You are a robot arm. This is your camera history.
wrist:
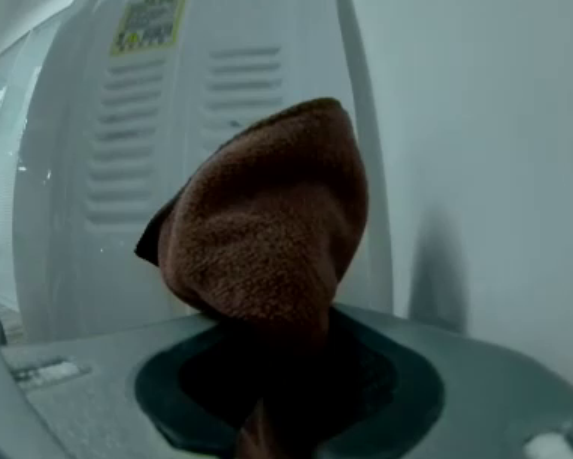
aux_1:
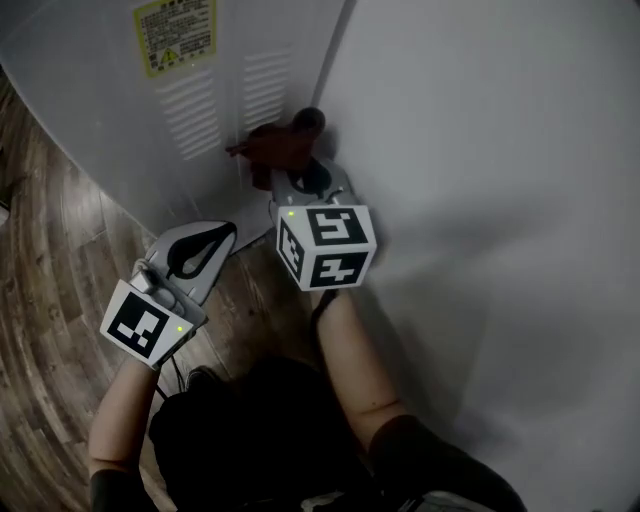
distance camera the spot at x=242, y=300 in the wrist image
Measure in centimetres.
Approx. 7.6 centimetres

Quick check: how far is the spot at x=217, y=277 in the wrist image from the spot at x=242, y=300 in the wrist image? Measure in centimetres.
Approx. 1.2 centimetres

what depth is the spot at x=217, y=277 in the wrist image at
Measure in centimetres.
Approx. 8.0 centimetres

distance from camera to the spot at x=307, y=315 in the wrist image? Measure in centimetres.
Approx. 7.8 centimetres

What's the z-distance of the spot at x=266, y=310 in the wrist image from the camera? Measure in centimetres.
Approx. 7.5 centimetres

